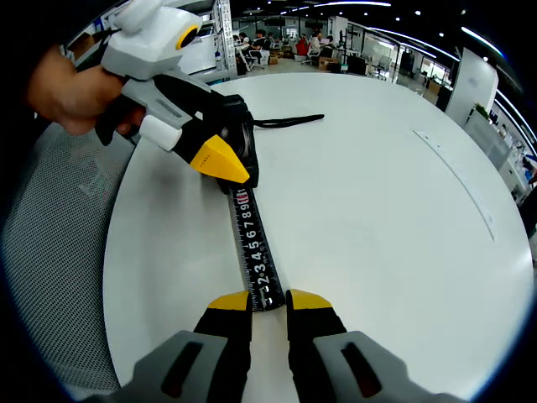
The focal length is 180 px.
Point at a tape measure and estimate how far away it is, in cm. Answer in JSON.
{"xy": [256, 260], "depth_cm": 12.5}
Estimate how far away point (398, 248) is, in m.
0.136
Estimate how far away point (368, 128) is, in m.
0.254
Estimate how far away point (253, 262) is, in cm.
12.4
